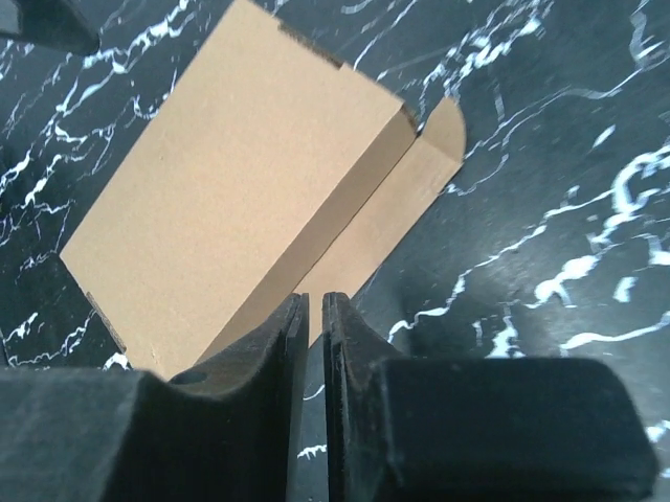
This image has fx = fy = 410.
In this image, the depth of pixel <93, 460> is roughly 2.9 cm.
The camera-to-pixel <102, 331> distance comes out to 28.7 cm.
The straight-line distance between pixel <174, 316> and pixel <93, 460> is 20.7 cm.
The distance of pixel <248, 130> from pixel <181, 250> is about 7.5 cm.
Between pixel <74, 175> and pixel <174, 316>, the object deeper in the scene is pixel <74, 175>.
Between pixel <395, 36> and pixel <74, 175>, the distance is 26.1 cm.
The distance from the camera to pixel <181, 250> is 22.6 cm.
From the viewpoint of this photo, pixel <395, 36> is 23.0 cm away.
